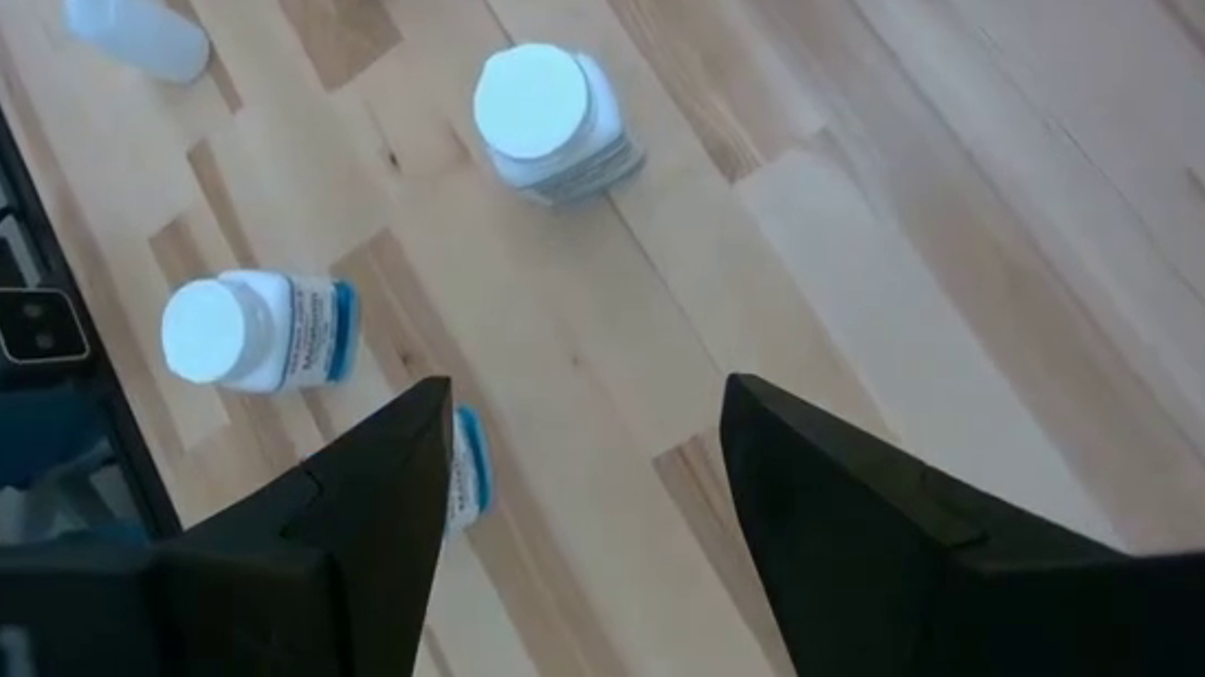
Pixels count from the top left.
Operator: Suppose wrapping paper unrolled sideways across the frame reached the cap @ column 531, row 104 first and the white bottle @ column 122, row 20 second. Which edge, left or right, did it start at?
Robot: right
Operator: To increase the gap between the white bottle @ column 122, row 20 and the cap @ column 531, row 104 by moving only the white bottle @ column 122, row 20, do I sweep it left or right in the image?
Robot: left
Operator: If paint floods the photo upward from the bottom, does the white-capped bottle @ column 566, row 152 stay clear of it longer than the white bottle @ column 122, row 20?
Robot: no
